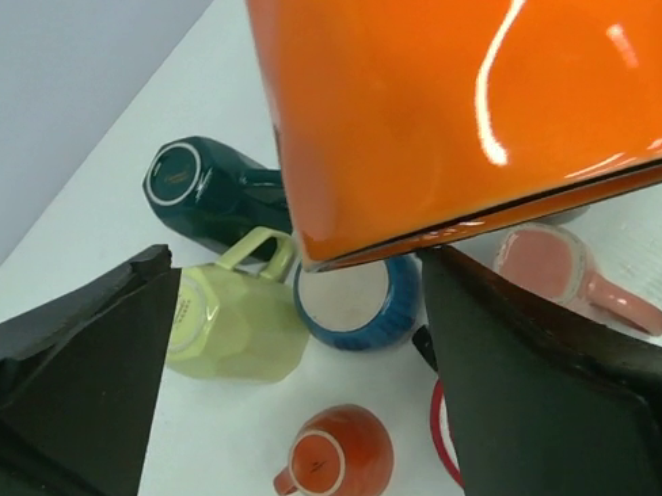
**In the camera view, which side of the yellow-green mug at [238, 325], left or right, faces toward the gripper?**
right

**Filling the blank in 'the yellow-green mug at [238, 325] is to the ___ of the orange mug at [339, 461]', which word makes it true, right or left?**
left

